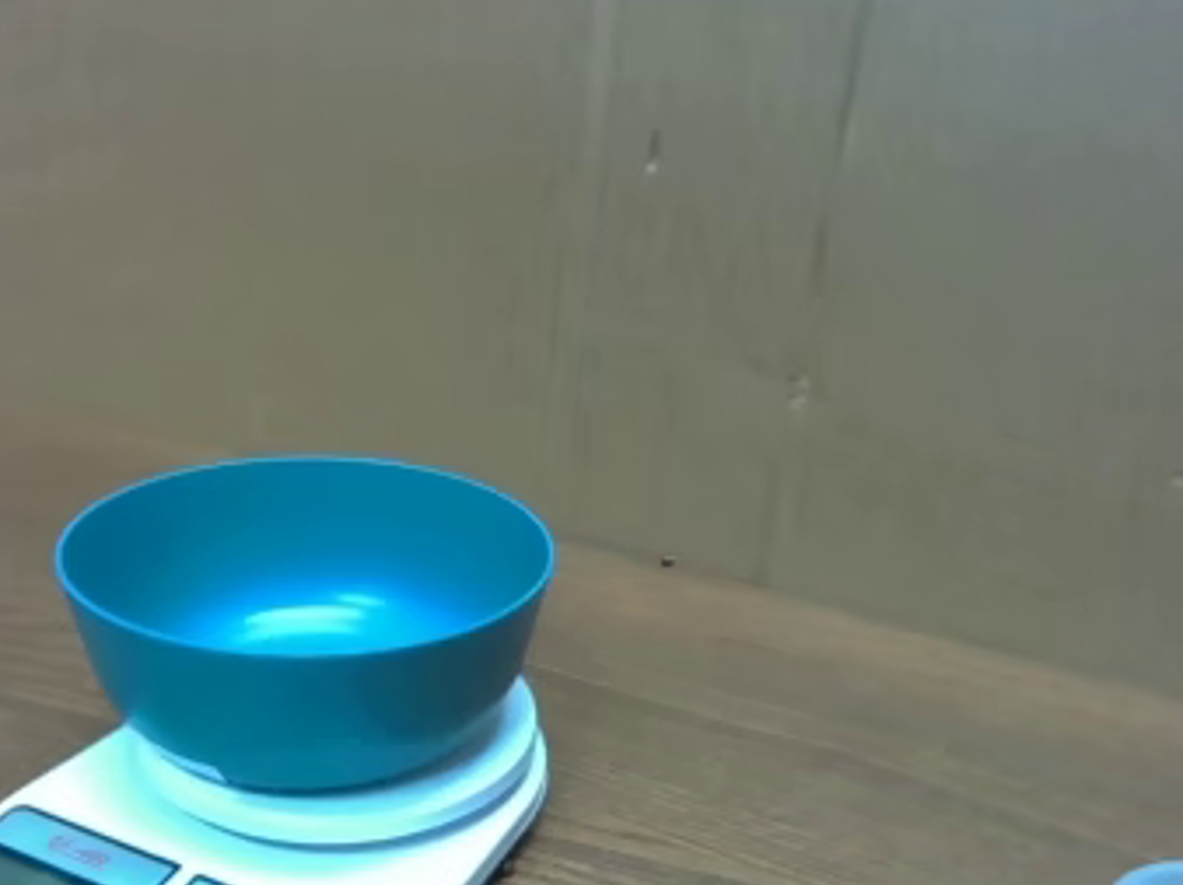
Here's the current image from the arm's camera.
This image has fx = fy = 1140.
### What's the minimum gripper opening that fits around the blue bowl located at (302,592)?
roughly 14 centimetres

